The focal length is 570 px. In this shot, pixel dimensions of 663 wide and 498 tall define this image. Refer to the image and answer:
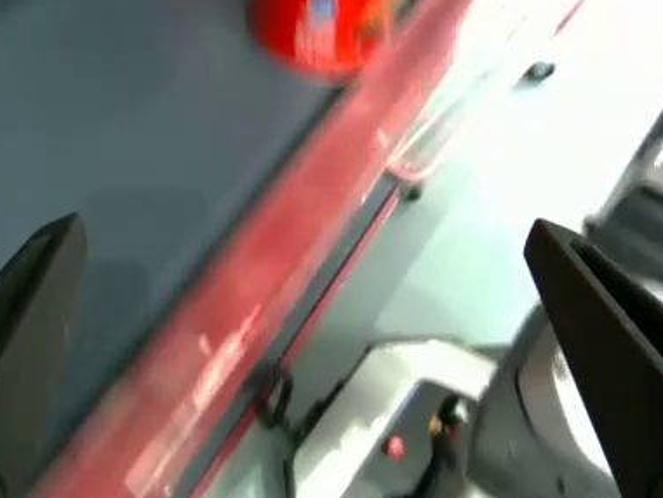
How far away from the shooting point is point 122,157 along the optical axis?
232 millimetres

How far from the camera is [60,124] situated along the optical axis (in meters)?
0.233

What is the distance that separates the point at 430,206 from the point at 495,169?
0.693ft

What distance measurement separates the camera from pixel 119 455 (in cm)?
19.0

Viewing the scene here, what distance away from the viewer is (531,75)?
5.157 feet

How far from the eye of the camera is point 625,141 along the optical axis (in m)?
1.571

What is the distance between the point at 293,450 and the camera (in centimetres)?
103.8

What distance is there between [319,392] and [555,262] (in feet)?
3.400

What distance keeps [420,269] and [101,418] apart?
1.124 m

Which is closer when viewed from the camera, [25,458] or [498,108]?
[25,458]

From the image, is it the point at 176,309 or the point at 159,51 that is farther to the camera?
the point at 159,51

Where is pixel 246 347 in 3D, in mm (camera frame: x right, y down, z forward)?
(-35, 41, 231)

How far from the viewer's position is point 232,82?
0.842 feet

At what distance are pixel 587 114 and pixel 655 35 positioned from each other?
0.383 metres

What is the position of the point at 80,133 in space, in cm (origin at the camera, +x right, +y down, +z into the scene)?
(-10.6, -4.9, 23.3)

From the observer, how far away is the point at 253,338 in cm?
23.3

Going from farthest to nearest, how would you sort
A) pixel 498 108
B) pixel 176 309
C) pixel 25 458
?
pixel 498 108
pixel 176 309
pixel 25 458

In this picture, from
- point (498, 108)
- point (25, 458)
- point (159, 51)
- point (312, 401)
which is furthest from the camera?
point (498, 108)

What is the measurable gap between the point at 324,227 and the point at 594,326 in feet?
0.503

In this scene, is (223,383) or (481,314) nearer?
(223,383)

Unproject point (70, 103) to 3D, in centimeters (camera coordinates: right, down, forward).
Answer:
(-11.3, -6.3, 23.8)

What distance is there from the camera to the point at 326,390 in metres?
1.122

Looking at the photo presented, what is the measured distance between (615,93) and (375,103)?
1578 mm
